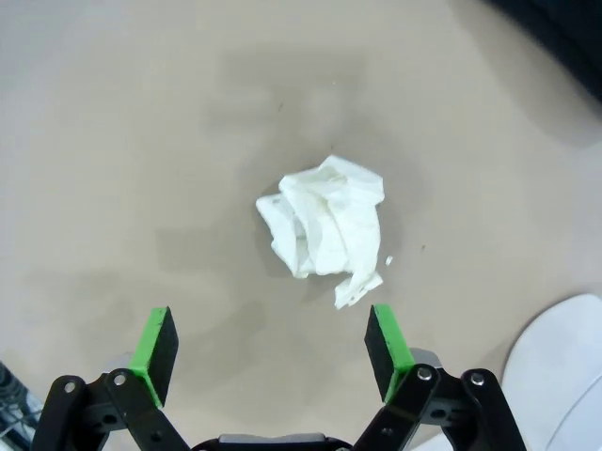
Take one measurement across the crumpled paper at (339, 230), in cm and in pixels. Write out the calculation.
Physical size ≈ 6.1 cm
Edge pixels: (279, 257), (377, 214)
Size in pixels = √((377 - 279)² + (257 - 214)²) = 107 px
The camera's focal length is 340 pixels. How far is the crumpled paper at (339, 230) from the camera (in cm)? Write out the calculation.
Distance = focal length · physical size / size in pixels = 340 · 6.1 / 107 = 19.4 cm
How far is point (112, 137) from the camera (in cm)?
18.1
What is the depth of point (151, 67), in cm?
16.9
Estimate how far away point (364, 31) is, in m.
0.168
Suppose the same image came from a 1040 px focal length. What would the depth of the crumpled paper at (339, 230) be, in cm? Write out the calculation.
Distance = focal length · physical size / size in pixels = 1040 · 6.1 / 107 = 59.3 cm
